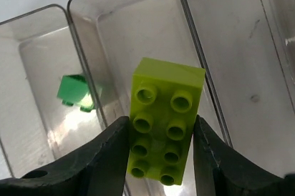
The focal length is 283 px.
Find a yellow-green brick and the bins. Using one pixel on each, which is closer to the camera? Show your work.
Yellow-green brick: pixel (164, 121), depth ≈ 13.4 cm
Bins: pixel (258, 48), depth ≈ 24.8 cm
Compare the depths: 13.4 < 24.8
Closer: yellow-green brick
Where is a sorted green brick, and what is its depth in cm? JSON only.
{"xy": [76, 92], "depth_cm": 22.3}
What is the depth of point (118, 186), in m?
0.115
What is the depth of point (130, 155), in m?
0.144
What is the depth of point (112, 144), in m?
0.106
